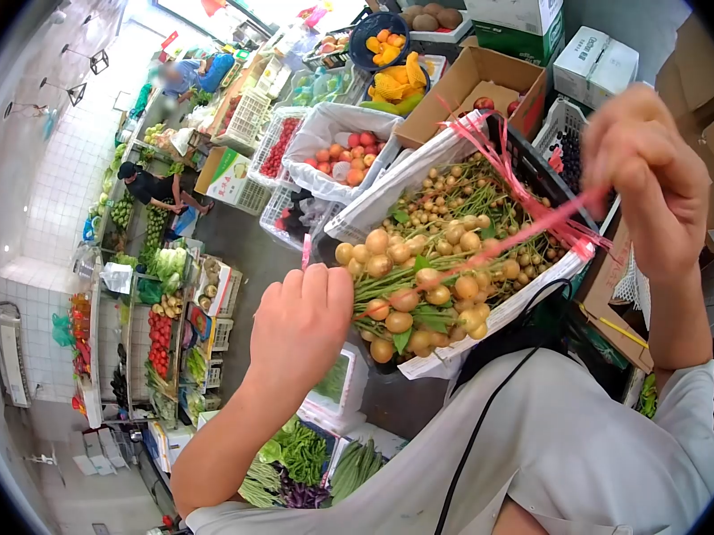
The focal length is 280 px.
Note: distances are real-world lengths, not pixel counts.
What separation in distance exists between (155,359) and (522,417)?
312.9cm

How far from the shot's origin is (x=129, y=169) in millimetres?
1994

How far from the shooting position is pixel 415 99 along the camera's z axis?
3.448ft

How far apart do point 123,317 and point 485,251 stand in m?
2.911

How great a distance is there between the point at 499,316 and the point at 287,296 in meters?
0.336

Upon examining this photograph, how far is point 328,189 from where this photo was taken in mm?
955

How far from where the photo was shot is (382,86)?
104.3 centimetres

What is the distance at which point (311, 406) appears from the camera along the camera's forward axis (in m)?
1.580

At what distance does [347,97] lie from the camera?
1.216 m

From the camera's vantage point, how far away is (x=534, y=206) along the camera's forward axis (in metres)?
0.427

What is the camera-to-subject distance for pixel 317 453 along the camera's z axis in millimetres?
1191

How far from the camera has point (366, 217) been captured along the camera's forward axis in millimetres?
580

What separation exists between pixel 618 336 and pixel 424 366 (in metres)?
0.666

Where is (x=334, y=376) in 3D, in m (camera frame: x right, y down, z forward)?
(-0.140, 0.676, 1.614)

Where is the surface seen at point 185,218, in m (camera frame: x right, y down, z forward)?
(-2.464, -0.715, 3.353)

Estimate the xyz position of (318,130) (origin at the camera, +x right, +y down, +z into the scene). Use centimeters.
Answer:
(-18.0, -63.2, 114.2)

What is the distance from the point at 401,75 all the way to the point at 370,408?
6.053ft
